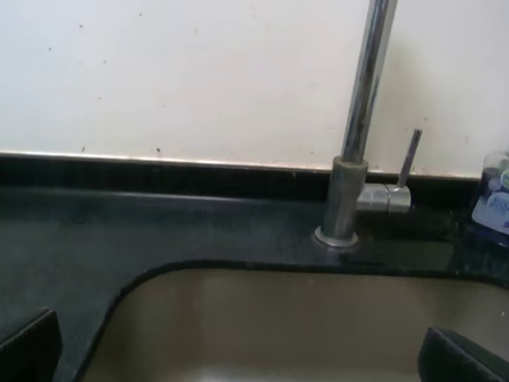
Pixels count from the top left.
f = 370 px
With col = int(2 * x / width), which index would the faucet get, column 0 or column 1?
column 1
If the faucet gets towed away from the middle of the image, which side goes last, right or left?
left
